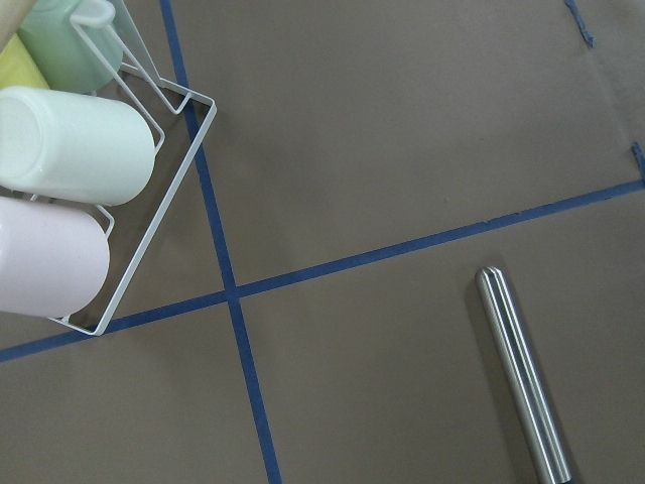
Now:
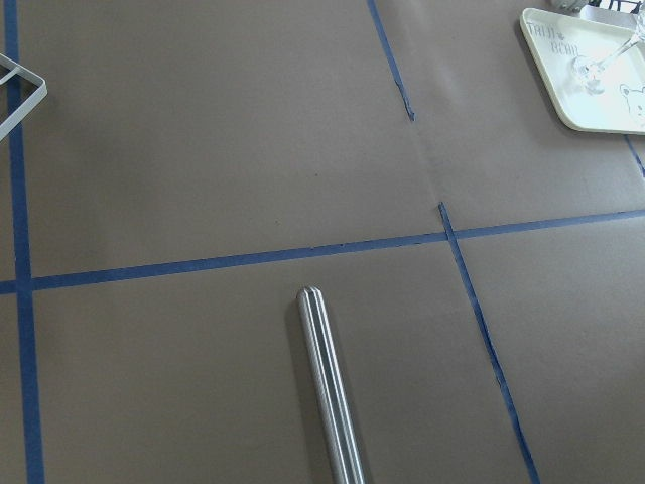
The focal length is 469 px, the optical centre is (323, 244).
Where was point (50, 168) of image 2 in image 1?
[233, 183]
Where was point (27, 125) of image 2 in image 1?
[207, 146]
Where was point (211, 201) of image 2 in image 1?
[377, 189]
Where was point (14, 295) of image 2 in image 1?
[226, 304]
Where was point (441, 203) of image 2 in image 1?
[635, 144]
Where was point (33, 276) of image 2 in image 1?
[237, 285]
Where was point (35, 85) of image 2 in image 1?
[206, 105]
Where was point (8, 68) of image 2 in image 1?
[182, 94]
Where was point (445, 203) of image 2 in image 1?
[640, 143]
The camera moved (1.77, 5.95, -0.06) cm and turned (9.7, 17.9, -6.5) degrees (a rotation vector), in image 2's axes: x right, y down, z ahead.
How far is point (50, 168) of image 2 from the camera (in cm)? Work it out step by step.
Same point in image 1: (233, 183)
Lens distortion: small
Corrected for the turn = (233, 183) rotated by (-9.7, -17.9, 6.5) degrees = (71, 241)
Parallax in y = 241 − 168 = 73 px
Pixels from centre = 241 − 244 = -3 px
Depth = (focal length × move down − pixels from centre × move ahead) / parallax = (469 × 5.95 − (-3) × (-0.06)) / 73 = (2790.55 − 0.18) / 73 = 2790.37 / 73 = 38.2 cm
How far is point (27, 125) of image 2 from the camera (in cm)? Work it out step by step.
Same point in image 1: (207, 146)
Lens distortion: small
Corrected for the turn = (207, 146) rotated by (-9.7, -17.9, 6.5) degrees = (47, 197)
Parallax in y = 197 − 125 = 72 px
Pixels from centre = 197 − 244 = -47 px
Depth = (focal length × move down − pixels from centre × move ahead) / parallax = (469 × 5.95 − (-47) × (-0.06)) / 72 = (2790.55 − 2.82) / 72 = 2787.73 / 72 = 38.7 cm
